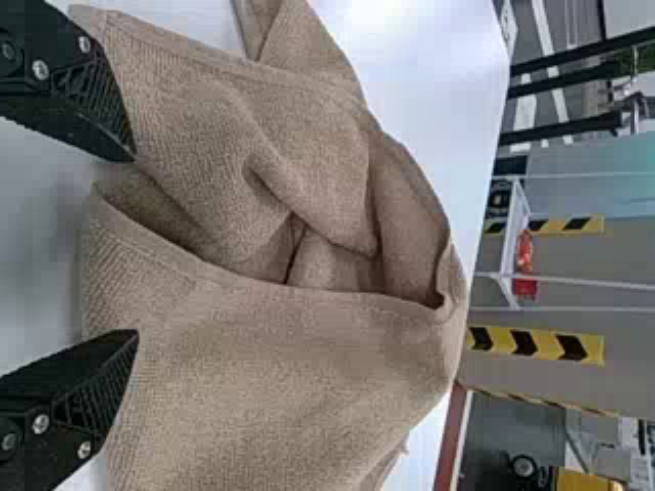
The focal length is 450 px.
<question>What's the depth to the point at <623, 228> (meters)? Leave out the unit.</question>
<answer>2.14</answer>
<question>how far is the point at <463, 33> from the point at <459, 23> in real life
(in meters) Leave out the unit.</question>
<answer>0.02</answer>
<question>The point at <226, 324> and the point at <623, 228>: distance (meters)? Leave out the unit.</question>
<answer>2.38</answer>
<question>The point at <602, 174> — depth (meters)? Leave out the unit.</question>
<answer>2.34</answer>
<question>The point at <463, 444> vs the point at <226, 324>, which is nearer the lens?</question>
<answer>point at <226, 324></answer>
